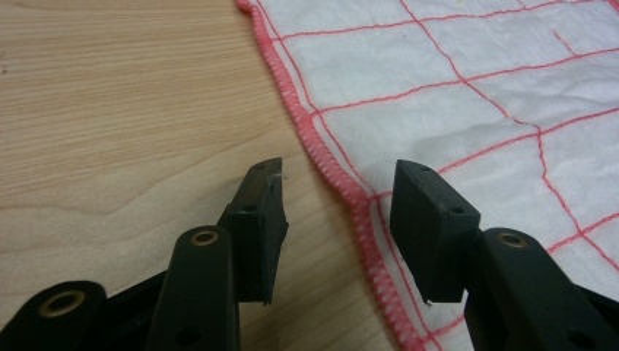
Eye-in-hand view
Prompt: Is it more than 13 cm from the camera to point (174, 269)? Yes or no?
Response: No

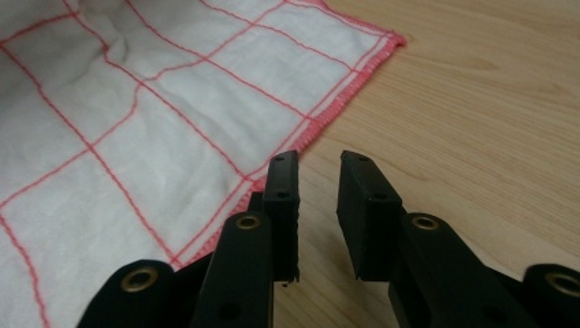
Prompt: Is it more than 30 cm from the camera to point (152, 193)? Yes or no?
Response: No

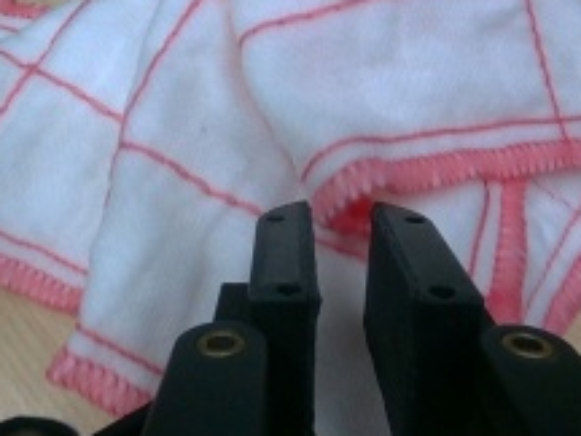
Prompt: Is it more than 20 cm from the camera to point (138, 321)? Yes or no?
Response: No

